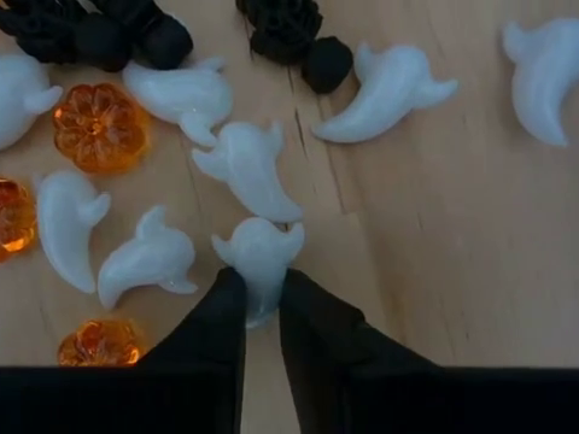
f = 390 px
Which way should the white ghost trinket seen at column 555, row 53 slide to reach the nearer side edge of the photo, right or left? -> right
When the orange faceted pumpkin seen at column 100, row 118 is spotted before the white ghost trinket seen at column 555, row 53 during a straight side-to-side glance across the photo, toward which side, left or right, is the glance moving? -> right
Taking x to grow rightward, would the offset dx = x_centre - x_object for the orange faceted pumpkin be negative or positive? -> positive
